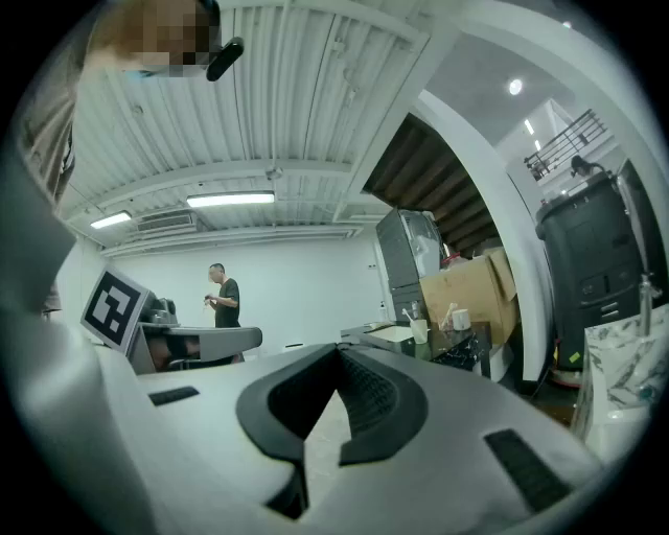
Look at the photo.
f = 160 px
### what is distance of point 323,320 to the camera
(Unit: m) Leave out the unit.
2.897

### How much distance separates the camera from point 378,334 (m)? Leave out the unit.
1.088

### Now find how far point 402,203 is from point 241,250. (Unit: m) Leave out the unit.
3.031

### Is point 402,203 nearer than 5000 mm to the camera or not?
yes

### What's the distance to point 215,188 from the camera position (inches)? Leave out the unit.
72.8

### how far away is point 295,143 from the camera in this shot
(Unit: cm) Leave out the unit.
155.2

